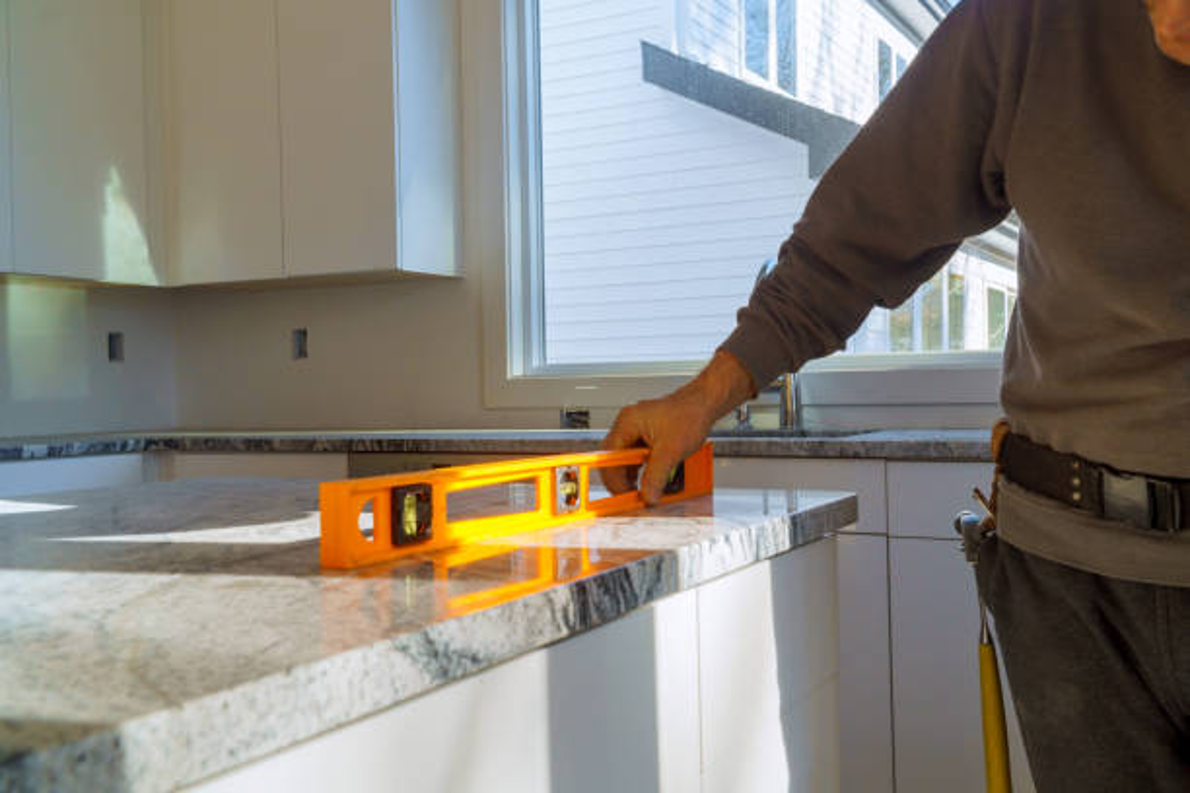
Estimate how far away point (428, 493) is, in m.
0.81
